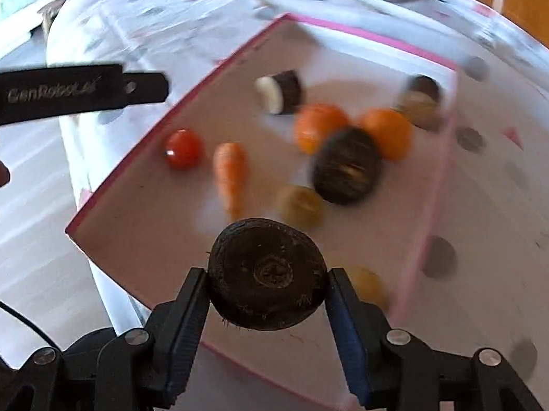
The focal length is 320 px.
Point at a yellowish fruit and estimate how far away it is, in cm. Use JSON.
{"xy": [370, 283], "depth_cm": 15.1}
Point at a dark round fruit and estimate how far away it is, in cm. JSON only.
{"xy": [267, 274], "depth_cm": 10.3}
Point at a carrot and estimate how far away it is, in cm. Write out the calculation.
Pixel: (232, 172)
Endpoints: (215, 182), (246, 182)
Size in pixels = 246 - 215 = 31 px
True size: about 2.0 cm
Distance from the camera = focal length * true size / size in pixels = 320 * 2.0 / 31 = 20.6 cm
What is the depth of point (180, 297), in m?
0.092
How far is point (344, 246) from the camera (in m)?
0.184
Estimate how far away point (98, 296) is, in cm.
68.6
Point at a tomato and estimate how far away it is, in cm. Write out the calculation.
Pixel: (184, 148)
Endpoints: (179, 129), (188, 169)
Size in pixels = sqrt((188 - 179)^2 + (169 - 129)^2) = 41 px
True size: about 2.8 cm
Distance from the camera = focal length * true size / size in pixels = 320 * 2.8 / 41 = 21.9 cm
